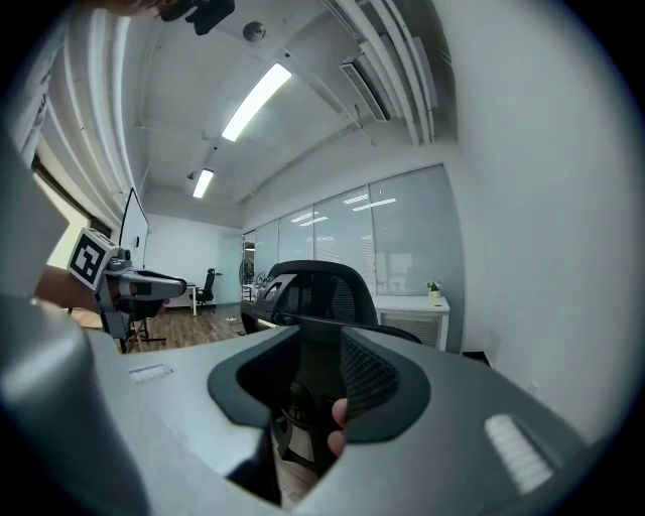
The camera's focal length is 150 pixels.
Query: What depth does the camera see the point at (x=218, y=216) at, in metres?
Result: ~4.310 m
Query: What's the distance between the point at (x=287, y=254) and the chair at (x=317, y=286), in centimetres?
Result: ~297.1 cm
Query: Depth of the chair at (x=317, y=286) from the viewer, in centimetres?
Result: ~37.0 cm
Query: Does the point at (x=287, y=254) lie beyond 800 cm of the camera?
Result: No
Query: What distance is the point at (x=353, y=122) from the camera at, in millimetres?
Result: ~2015 mm
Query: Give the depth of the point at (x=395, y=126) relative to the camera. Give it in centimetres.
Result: ~185.7 cm
